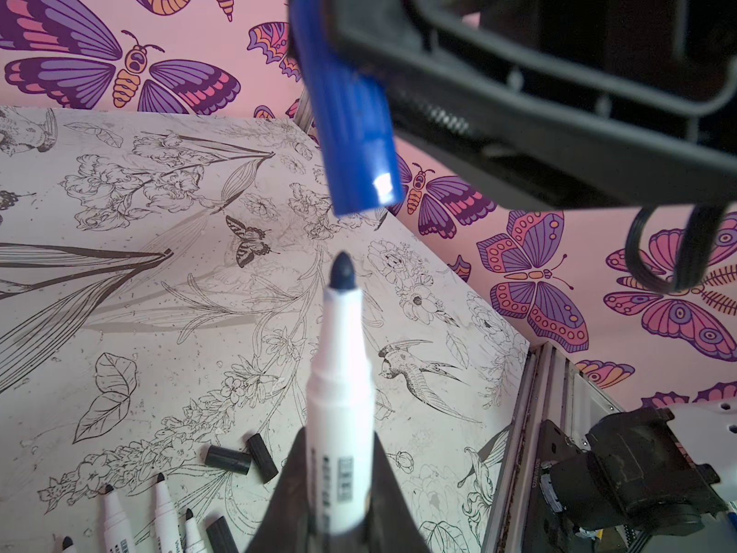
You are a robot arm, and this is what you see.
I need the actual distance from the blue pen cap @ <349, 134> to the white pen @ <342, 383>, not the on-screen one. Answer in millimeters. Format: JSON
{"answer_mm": 42}
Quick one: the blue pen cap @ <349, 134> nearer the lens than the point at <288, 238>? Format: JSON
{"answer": true}
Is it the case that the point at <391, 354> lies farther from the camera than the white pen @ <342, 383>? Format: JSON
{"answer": true}
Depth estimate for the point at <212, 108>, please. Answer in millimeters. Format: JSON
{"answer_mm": 572}
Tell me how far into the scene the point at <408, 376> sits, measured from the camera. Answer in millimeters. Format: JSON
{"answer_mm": 408}
